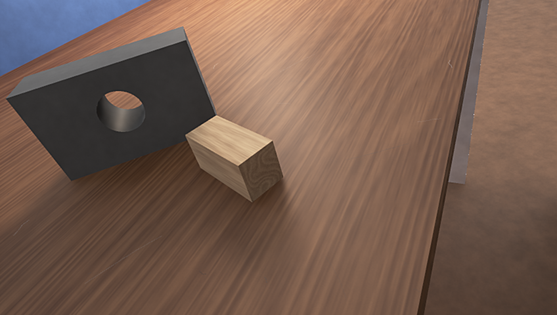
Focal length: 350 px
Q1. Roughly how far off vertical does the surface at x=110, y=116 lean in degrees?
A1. around 29°

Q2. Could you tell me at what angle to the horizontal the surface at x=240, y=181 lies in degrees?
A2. around 90°

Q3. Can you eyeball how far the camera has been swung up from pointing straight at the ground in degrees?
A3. around 53°

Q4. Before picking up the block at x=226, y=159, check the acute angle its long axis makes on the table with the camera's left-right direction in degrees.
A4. around 47°

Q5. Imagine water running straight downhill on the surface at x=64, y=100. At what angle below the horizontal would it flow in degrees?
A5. around 90°

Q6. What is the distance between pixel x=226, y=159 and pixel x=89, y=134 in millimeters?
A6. around 189mm

